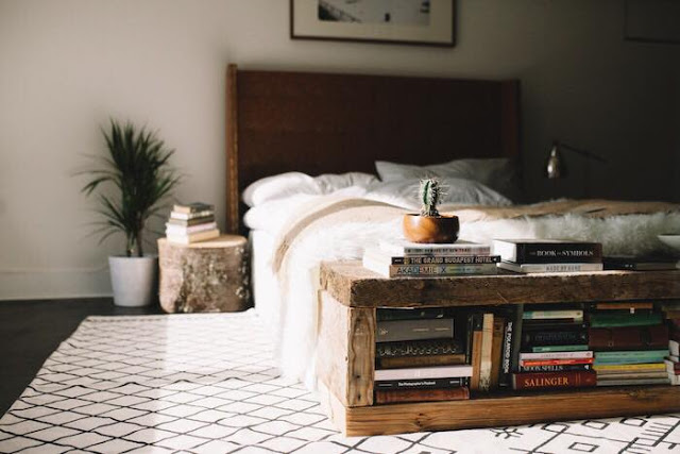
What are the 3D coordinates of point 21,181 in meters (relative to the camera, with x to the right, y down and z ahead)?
(-1.94, -0.28, 4.29)

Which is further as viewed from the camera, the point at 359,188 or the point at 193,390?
the point at 359,188

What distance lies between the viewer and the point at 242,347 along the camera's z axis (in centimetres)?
306

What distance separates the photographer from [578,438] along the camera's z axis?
191 cm

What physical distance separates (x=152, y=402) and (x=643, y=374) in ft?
5.04

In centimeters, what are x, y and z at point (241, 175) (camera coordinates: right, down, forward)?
(-62, -32, 447)

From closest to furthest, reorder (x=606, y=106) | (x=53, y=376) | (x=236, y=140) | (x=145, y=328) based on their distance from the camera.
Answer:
(x=53, y=376) < (x=145, y=328) < (x=236, y=140) < (x=606, y=106)

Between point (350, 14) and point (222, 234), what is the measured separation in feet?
5.54

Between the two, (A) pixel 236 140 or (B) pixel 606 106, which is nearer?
(A) pixel 236 140

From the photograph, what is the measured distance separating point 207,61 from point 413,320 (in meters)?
3.05

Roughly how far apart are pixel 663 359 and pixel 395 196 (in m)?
1.57

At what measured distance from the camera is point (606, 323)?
2.13 meters

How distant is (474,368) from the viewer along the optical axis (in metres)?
2.02

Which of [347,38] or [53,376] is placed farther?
[347,38]

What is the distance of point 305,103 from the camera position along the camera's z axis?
455 centimetres

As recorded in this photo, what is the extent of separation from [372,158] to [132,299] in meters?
1.77

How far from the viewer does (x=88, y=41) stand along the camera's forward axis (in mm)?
4324

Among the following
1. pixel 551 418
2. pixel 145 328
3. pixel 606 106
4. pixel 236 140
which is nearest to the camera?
pixel 551 418

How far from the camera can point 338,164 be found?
182 inches

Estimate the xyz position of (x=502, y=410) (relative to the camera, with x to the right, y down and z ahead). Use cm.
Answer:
(46, 52, 201)

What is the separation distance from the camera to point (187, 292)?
3.82 meters

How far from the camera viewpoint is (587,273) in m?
2.04

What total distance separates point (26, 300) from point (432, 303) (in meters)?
3.20
